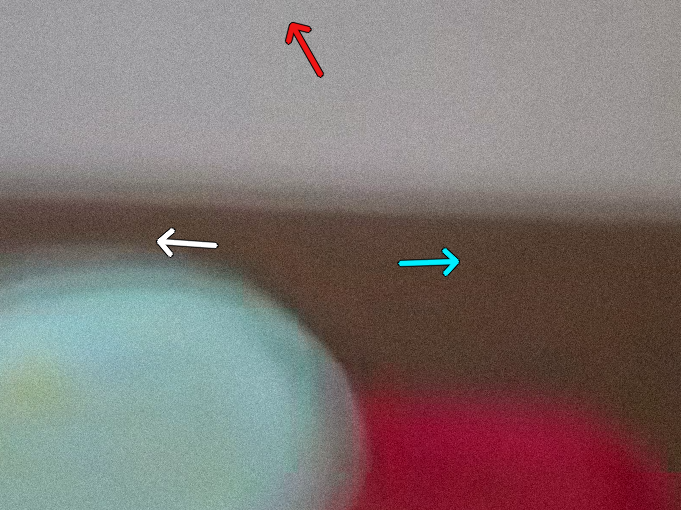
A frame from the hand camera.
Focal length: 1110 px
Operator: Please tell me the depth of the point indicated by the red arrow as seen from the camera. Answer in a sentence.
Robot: The point indicated by the red arrow sits about 59.8 centimetres away.
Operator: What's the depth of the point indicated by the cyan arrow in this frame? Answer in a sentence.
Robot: The point indicated by the cyan arrow sits about 55.9 centimetres away.
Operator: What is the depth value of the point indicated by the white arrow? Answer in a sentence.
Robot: I'd say 58.5 centimetres.
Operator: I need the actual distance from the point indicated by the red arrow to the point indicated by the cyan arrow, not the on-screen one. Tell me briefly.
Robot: Straight line: 15.8 centimetres.
